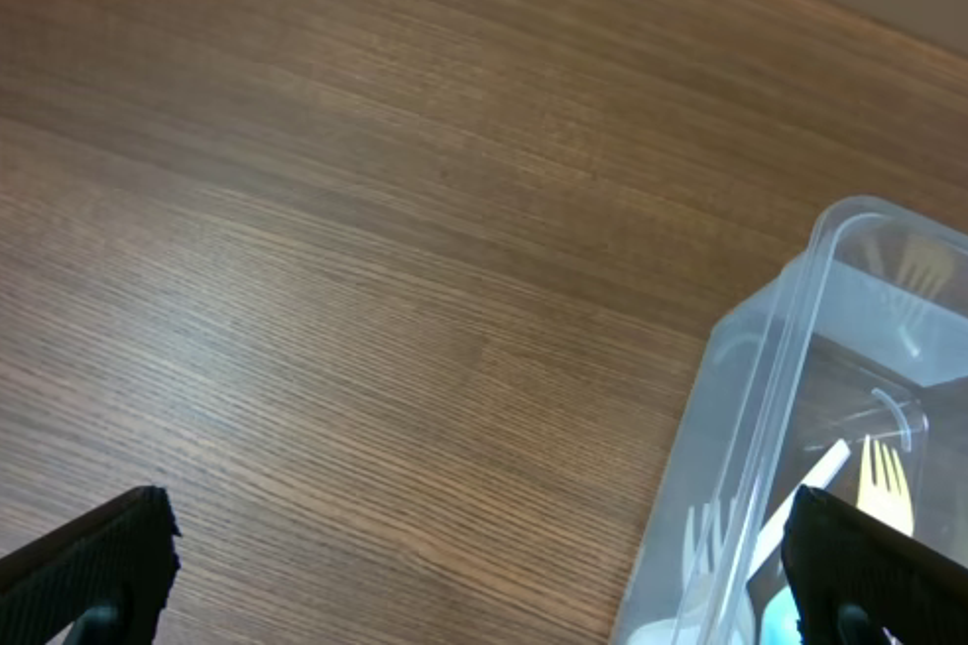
distance from fingertips to the container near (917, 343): 25.9 centimetres
